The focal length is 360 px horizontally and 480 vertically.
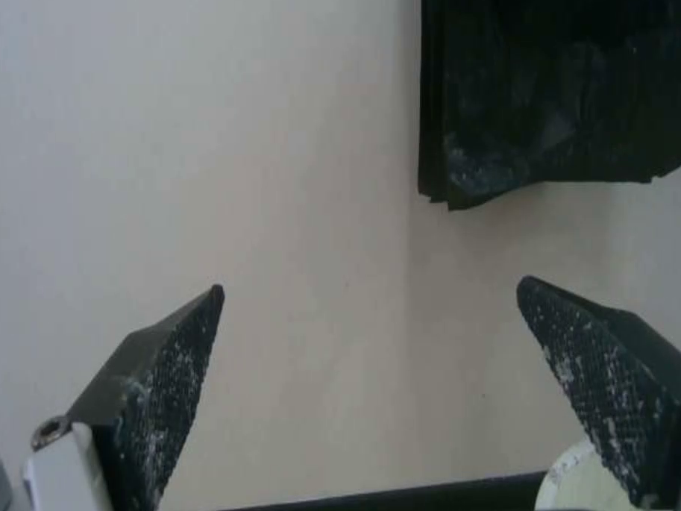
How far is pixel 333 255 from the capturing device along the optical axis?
503 mm

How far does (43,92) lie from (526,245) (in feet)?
2.115

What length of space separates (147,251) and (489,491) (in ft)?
1.948

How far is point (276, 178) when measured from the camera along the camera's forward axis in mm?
476

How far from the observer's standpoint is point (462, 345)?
0.532m

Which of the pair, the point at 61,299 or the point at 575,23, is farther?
the point at 61,299

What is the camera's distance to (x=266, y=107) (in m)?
0.451

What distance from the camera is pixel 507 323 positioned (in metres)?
0.523

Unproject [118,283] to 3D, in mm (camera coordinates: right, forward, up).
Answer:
(-318, 516, -30)

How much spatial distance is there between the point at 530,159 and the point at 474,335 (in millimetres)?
204

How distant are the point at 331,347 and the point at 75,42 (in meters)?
0.437

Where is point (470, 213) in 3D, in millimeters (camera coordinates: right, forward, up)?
(175, 487, 42)

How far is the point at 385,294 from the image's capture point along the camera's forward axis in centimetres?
51.5

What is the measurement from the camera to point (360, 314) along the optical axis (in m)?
0.523

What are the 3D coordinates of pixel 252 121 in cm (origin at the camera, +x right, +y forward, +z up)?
(-11.0, 45.6, 12.6)

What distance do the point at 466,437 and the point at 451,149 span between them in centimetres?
34.8

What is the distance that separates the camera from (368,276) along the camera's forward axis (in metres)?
0.510

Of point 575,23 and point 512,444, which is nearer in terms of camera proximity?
point 575,23

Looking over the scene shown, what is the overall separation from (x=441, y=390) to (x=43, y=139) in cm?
60.5

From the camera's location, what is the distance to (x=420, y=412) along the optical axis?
55.8 centimetres
